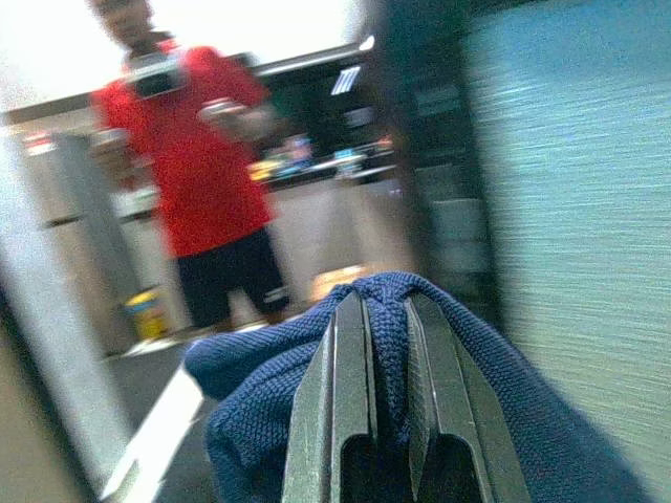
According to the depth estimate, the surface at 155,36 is 42.7 in from the camera.
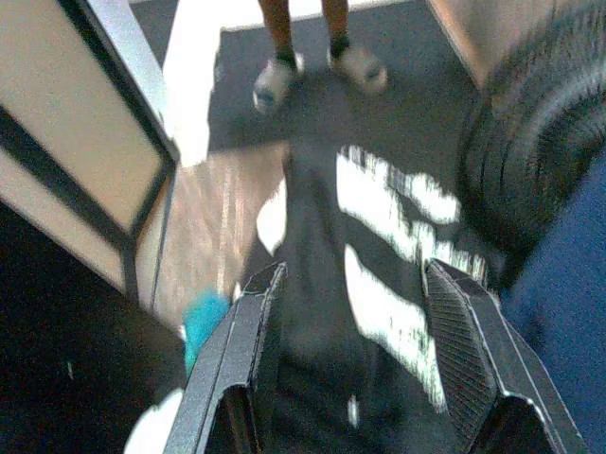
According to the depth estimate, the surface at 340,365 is 7.8 in from the camera.
